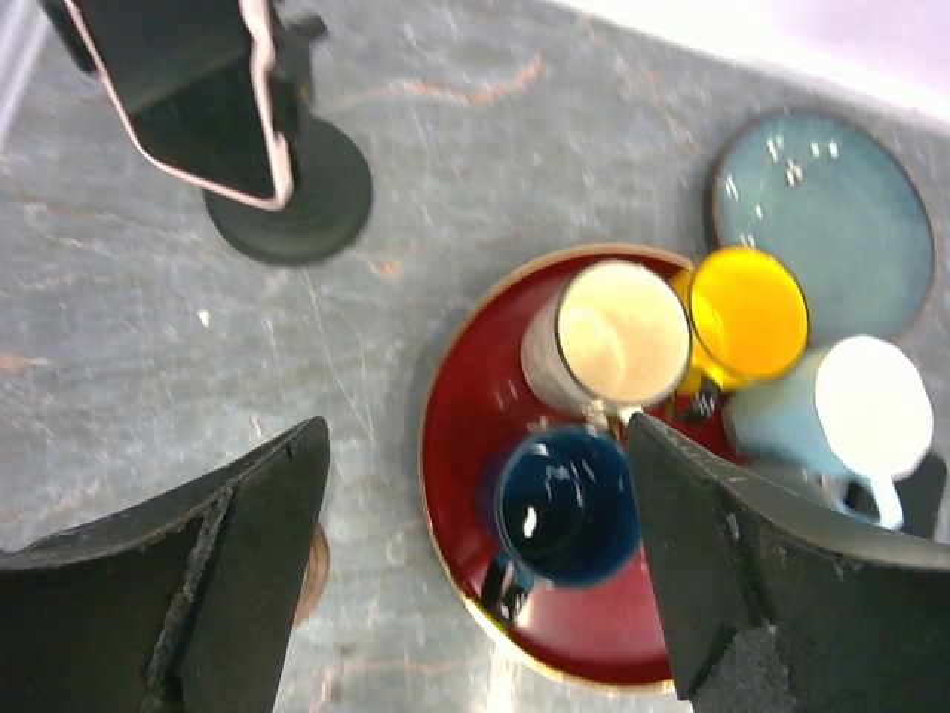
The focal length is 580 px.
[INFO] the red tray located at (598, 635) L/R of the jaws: right
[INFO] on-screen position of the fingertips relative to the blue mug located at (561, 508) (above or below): above
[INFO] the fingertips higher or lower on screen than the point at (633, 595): higher
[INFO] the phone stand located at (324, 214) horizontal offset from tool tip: left by 10.5 cm
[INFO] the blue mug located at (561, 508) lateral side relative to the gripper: right
